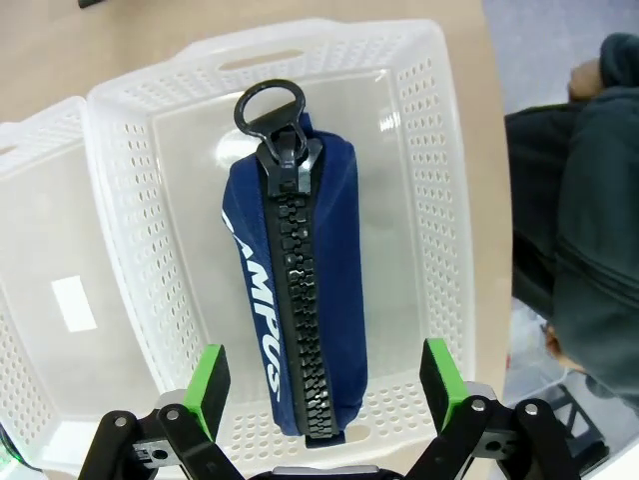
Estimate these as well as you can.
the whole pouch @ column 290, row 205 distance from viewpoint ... 6.9 inches
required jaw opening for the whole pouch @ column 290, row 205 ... 2.9 inches
